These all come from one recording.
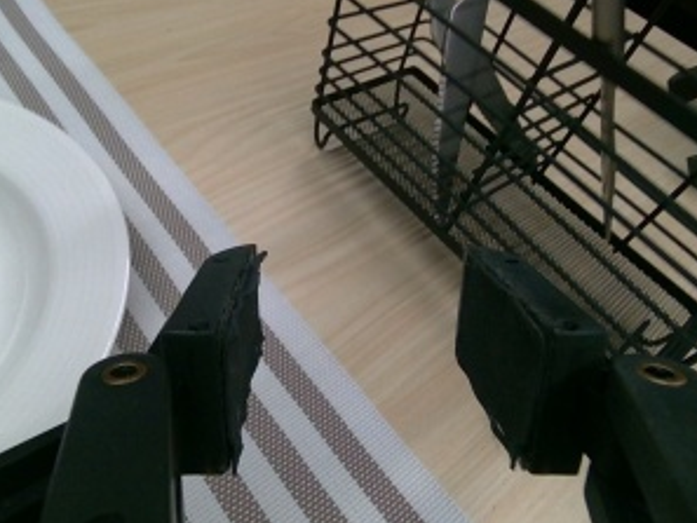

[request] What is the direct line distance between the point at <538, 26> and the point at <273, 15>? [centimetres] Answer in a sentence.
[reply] I'd say 25.4cm.
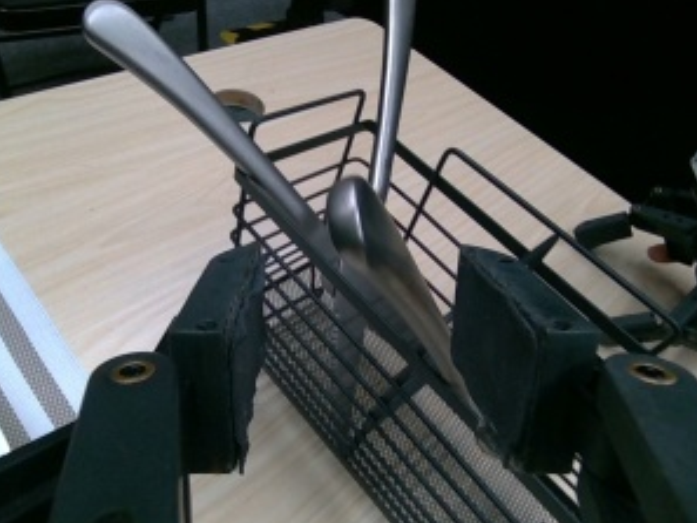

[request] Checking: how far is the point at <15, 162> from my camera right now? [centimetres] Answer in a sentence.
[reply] Its depth is about 34.4cm.
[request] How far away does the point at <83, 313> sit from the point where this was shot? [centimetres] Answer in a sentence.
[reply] It's 28.6cm away.
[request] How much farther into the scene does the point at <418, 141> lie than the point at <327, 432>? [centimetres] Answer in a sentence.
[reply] My estimate is 21.6cm.
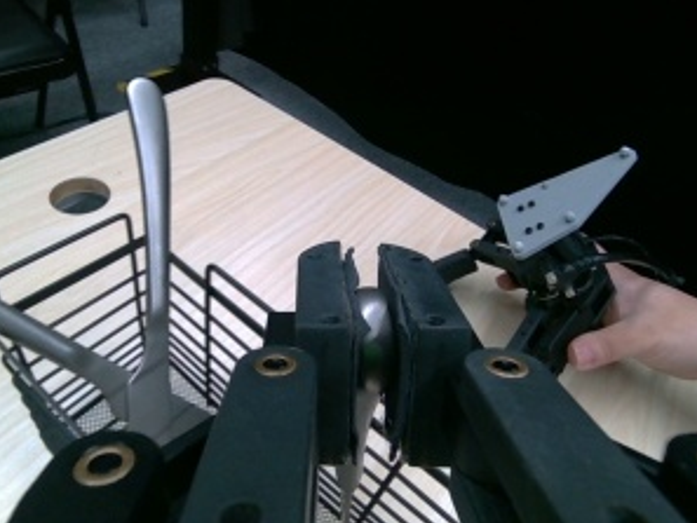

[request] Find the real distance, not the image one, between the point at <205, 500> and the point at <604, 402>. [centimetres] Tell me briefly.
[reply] Just about 40.3cm.
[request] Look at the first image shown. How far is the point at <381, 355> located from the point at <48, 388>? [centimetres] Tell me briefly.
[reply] Somewhere around 13.0cm.
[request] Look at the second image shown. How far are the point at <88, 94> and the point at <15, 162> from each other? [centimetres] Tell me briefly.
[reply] Around 9.4cm, point to point.
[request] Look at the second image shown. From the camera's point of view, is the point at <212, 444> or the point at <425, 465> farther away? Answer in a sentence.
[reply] The point at <425, 465> is the more distant one.
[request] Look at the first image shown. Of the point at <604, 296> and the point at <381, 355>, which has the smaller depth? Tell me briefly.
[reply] The point at <381, 355>, it seems.
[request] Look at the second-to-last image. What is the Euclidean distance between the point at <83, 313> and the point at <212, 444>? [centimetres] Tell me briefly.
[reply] Roughly 24.8cm.
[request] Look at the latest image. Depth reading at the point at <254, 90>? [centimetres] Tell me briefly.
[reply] 156.3cm, roughly.
